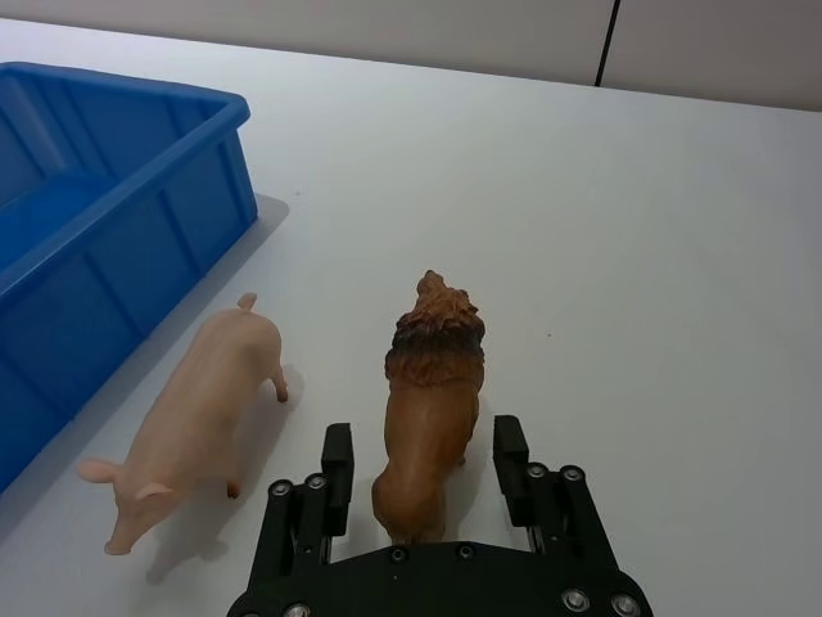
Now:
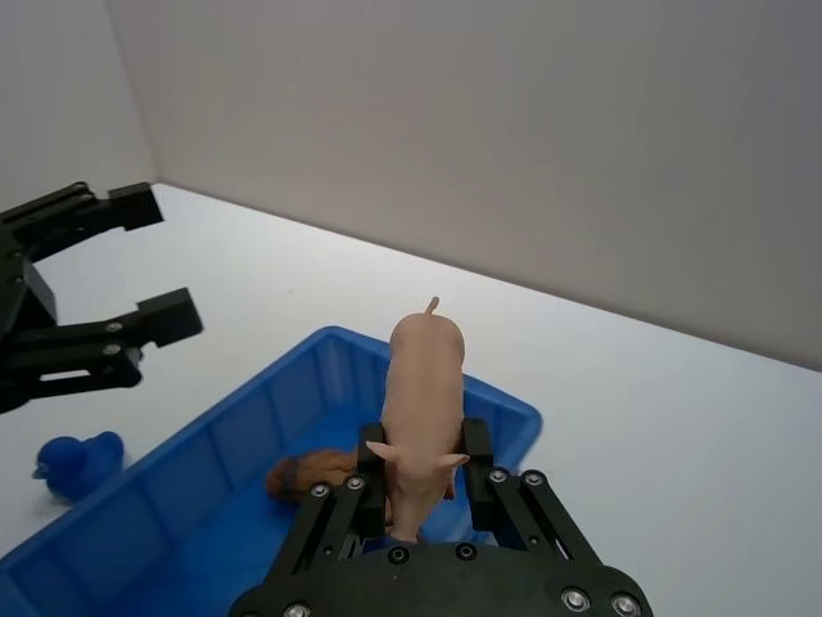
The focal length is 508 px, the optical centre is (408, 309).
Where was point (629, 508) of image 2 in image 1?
[376, 205]
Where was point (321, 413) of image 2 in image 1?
[37, 180]
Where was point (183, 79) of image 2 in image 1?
out of view
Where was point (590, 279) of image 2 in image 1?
[358, 26]
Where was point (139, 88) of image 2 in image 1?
out of view
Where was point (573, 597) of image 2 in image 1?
on the gripper
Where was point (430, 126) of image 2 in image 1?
out of view
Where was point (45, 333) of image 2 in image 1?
out of view
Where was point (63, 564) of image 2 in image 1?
out of view
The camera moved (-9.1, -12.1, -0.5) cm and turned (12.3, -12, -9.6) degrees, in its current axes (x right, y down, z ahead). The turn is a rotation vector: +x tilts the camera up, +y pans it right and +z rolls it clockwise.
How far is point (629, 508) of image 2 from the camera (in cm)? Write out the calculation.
Same point in image 1: (376, 205)
Lens distortion: small
With the camera's turn undone = (376, 205) rotated by (-12.3, 12, 9.6) degrees = (491, 320)
Parallax in y = 320 − 508 = -188 px
Pixels from centre = 320 − 309 = 11 px
Depth = (focal length × move down − pixels from centre × move ahead) / parallax = (508 × (-12.1) − 11 × (-0.5)) / (-188) = (-6146.8 − (-5.5)) / (-188) = -6141.3 / (-188) = 32.7 cm
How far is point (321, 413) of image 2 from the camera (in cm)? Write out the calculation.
Same point in image 1: (37, 180)
Lens distortion: small
With the camera's turn undone = (37, 180) rotated by (-12.3, 12, 9.6) degrees = (204, 257)
Parallax in y = 257 − 413 = -156 px
Pixels from centre = 257 − 309 = -52 px
Depth = (focal length × move down − pixels from centre × move ahead) / parallax = (508 × (-12.1) − (-52) × (-0.5)) / (-156) = (-6146.8 − 26) / (-156) = -6172.8 / (-156) = 39.6 cm
